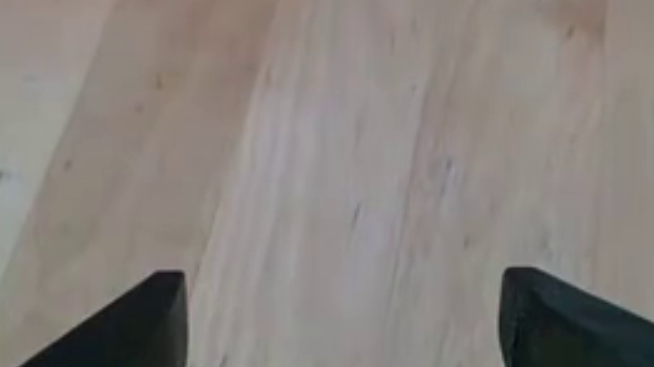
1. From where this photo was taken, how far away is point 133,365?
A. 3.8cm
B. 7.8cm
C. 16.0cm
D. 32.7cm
B.
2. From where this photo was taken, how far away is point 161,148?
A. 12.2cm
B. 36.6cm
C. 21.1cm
C.
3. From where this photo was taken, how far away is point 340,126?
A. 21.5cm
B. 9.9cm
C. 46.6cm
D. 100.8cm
A.
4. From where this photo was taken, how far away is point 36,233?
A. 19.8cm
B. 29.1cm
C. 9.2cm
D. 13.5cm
A.
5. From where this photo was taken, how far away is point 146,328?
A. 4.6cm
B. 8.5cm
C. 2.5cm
B.
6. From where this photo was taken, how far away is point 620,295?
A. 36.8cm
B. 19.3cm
B.
